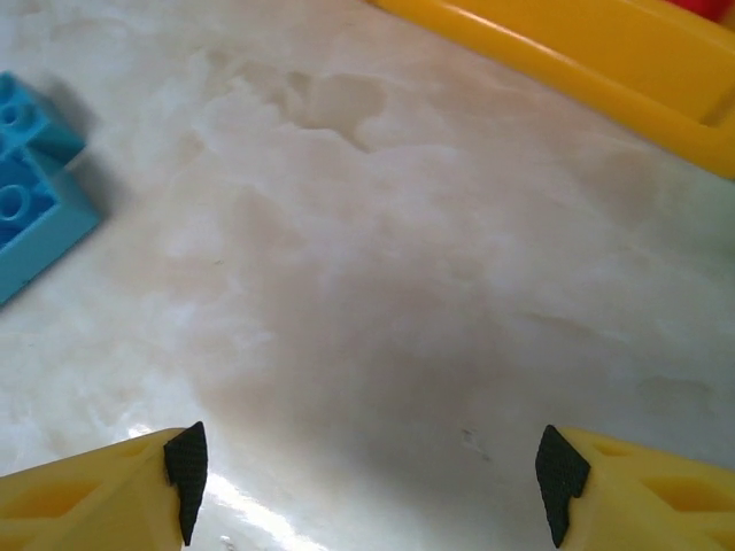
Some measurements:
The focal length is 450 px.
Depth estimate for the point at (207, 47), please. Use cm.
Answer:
The point at (207, 47) sits about 18.1 cm away.
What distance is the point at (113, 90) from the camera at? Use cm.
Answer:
Close to 18.4 cm.
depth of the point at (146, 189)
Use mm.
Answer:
Close to 174 mm.
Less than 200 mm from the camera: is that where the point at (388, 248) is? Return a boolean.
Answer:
True
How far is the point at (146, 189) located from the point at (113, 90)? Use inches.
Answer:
Just about 1.9 in.
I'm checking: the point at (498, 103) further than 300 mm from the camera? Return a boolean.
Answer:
False
